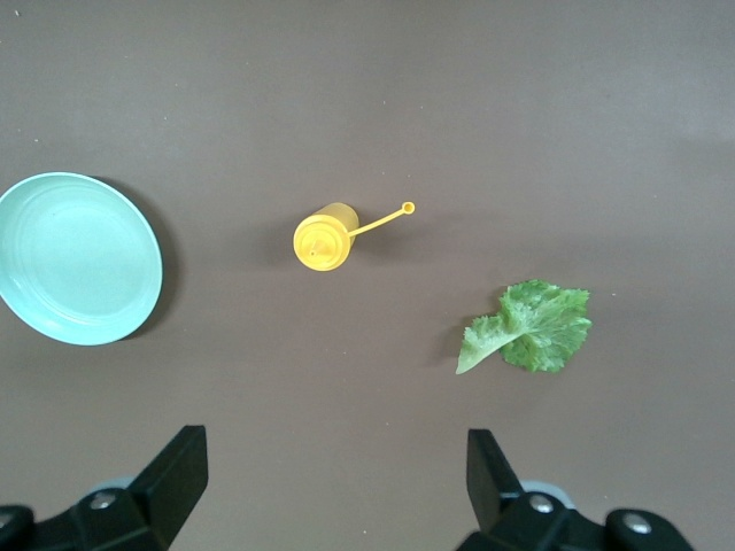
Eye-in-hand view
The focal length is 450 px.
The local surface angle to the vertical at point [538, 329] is 77 deg.
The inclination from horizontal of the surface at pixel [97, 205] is 13 deg.
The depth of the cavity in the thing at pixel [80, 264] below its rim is 0.02 m.
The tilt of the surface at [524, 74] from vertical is 90 deg.
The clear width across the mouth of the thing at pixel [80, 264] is 0.19 m.
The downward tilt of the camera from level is 76 deg.
